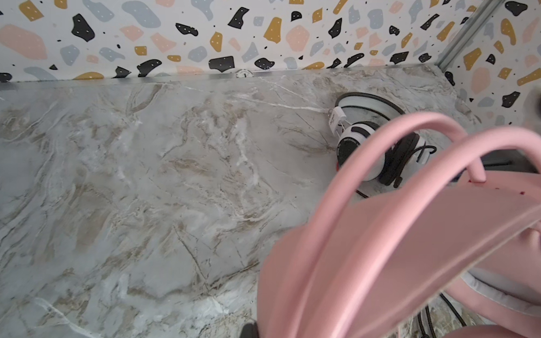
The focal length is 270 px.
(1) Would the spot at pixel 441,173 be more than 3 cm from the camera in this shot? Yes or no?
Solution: yes
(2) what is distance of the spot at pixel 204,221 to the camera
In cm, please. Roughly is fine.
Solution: 43 cm
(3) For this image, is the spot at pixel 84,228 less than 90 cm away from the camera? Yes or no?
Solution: yes
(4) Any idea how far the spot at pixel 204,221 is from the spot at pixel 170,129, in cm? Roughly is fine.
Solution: 18 cm
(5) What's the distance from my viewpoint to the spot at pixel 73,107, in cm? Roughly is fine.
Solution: 48 cm
